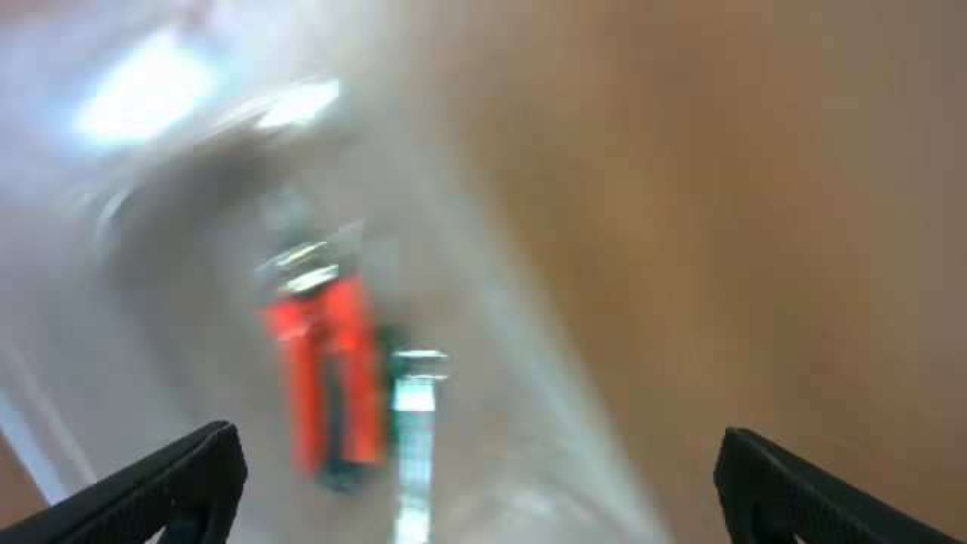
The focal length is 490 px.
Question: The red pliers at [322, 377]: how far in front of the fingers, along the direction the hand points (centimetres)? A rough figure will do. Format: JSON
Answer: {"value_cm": 17}

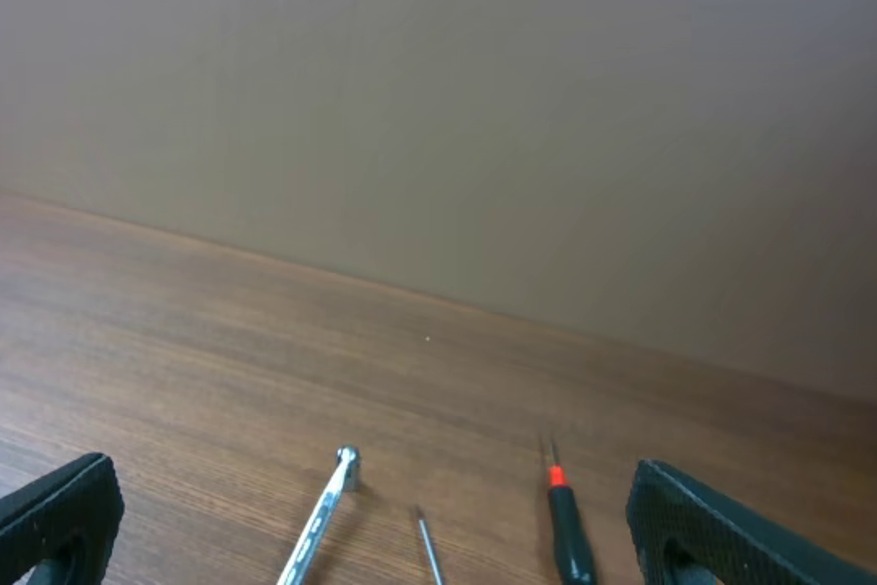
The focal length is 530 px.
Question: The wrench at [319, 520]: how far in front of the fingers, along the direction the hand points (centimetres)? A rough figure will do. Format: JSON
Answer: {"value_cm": 15}

